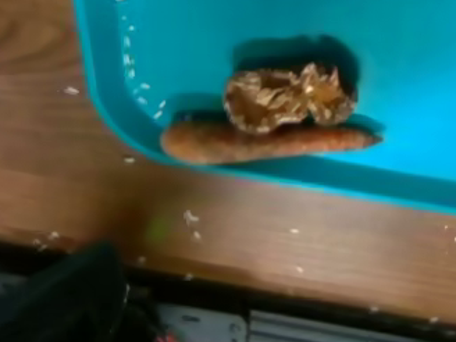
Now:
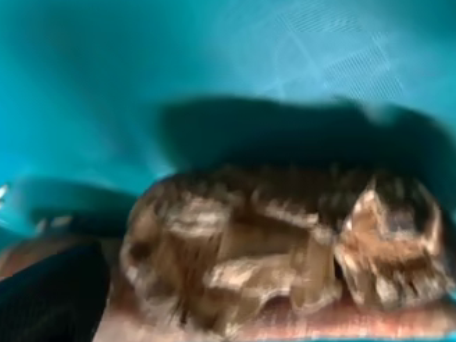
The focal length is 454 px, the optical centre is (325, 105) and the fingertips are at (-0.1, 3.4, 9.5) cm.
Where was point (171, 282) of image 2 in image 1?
[241, 109]
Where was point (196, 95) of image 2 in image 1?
[244, 39]
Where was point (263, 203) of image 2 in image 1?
[272, 71]
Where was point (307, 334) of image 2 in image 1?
[298, 144]
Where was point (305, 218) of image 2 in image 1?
[287, 74]
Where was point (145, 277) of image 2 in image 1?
[231, 106]
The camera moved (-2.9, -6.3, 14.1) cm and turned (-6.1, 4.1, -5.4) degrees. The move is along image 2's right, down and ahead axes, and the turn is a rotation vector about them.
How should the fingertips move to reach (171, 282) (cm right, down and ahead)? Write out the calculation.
Match in image 1: (241, 109)
Lens distortion: small
Corrected for the turn = (241, 109) rotated by (6.1, -4.1, 5.4) degrees = (209, 51)
Disparity in y = 51 - 282 = -231 px
Pixels from centre = 51 - 105 = -54 px
Depth = (focal length * move down - pixels from centre * move ahead) / disparity = (454 * (-6.3) - (-54) * 14.1) / (-231) = (-2860.2 - (-761.4)) / (-231) = -2098.8 / (-231) = 9.1 cm
Right of the camera = (x - centre x) * depth / focal length = (171 - 325) * 9.1 / 454 = -3.1 cm
Down from the camera = (y - centre y) * depth / focal length = (282 - 105) * 9.1 / 454 = 3.5 cm
Offset = (right, down, depth) - fingertips = (-3.1, 3.5, 9.1) - (-0.1, 3.4, 9.5) = (-3.0, 0.1, -0.4) cm
Between the fingers? maybe
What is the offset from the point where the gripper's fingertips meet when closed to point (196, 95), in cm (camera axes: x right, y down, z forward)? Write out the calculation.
Match in image 1: (244, 39)
Lens distortion: small
Corrected for the turn = (244, 39) rotated by (6.1, -4.1, 5.4) degrees = (217, -22)
Disparity in y = -22 - 95 = -117 px
Pixels from centre = -22 - 105 = -127 px
Depth = (focal length * move down - pixels from centre * move ahead) / disparity = (454 * (-6.3) - (-127) * 14.1) / (-117) = (-2860.2 - (-1790.7)) / (-117) = -1069.5 / (-117) = 9.1 cm
Right of the camera = (x - centre x) * depth / focal length = (196 - 325) * 9.1 / 454 = -2.6 cm
Down from the camera = (y - centre y) * depth / focal length = (95 - 105) * 9.1 / 454 = -0.2 cm
Offset = (right, down, depth) - fingertips = (-2.6, -0.2, 9.1) - (-0.1, 3.4, 9.5) = (-2.5, -3.6, -0.4) cm
Between the fingers? no
